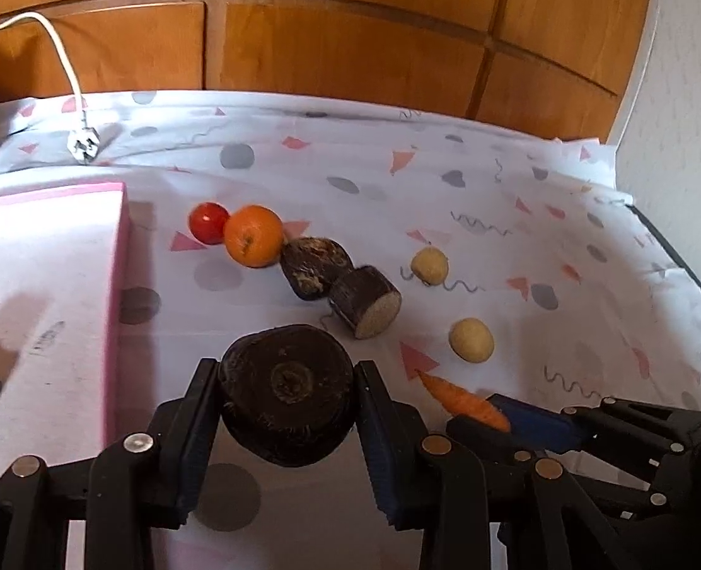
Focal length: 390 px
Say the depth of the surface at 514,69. About 50.8 cm.
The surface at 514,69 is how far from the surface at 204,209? About 53.6 cm.
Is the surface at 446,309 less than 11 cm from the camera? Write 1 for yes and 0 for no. 0
